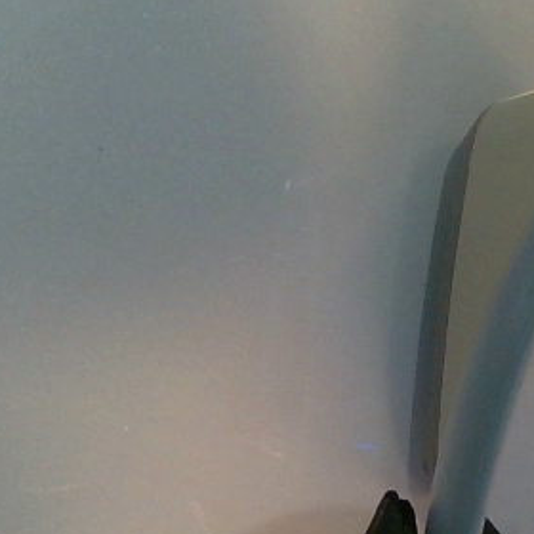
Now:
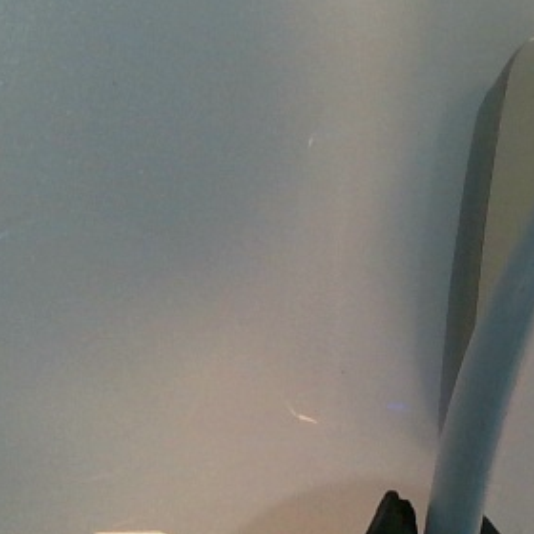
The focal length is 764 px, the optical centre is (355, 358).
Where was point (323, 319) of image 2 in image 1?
[296, 359]
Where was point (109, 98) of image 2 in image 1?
[95, 145]
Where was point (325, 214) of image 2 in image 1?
[300, 258]
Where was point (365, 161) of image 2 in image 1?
[339, 208]
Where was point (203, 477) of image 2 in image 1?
[177, 513]
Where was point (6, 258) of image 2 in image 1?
out of view
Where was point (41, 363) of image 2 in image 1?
[22, 400]
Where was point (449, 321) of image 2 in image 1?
[417, 361]
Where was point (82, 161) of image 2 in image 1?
[68, 205]
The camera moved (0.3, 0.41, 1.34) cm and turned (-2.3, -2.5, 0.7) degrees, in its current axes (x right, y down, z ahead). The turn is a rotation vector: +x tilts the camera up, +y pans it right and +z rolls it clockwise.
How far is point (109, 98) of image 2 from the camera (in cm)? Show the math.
In image 1: (95, 145)
Lens distortion: small
Without the rotation = (95, 145) rotated by (2.3, 2.5, -0.7) degrees = (126, 118)
Parallax in y = 118 - 98 = 20 px
Pixels from centre = 118 - 358 = -240 px
Depth = (focal length * move down - pixels from centre * move ahead) / parallax = (764 * 0.41 - (-240) * 1.34) / 20 = (313.24 - (-321.6)) / 20 = 634.84 / 20 = 31.7 cm
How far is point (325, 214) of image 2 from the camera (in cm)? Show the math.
In image 1: (300, 258)
Lens distortion: small
Without the rotation = (300, 258) rotated by (2.3, 2.5, -0.7) degrees = (332, 227)
Parallax in y = 227 - 214 = 13 px
Pixels from centre = 227 - 358 = -131 px
Depth = (focal length * move down - pixels from centre * move ahead) / parallax = (764 * 0.41 - (-131) * 1.34) / 13 = (313.24 - (-175.54)) / 13 = 488.78 / 13 = 37.6 cm
